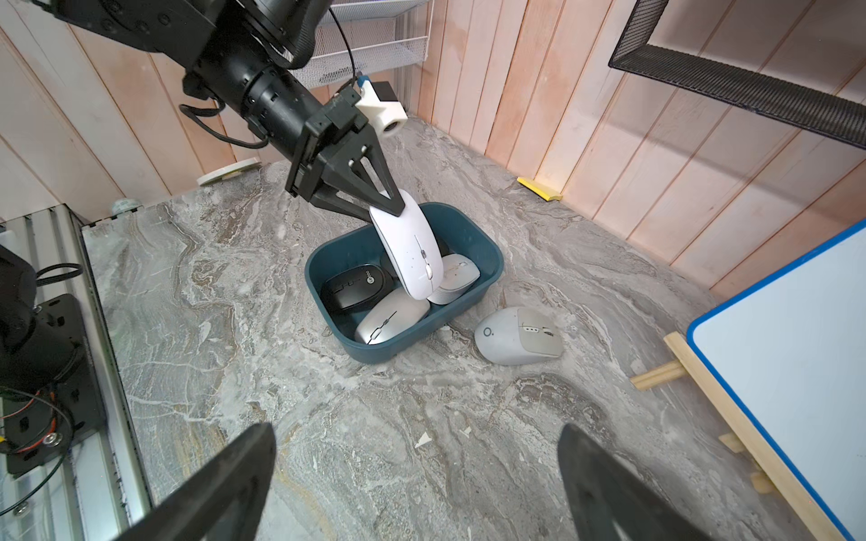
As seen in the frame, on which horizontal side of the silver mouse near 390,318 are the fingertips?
right
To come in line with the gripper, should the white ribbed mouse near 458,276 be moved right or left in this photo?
left
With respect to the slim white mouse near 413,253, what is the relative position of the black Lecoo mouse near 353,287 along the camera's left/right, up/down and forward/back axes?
8.2 cm left / 3.8 cm down / 10.7 cm forward
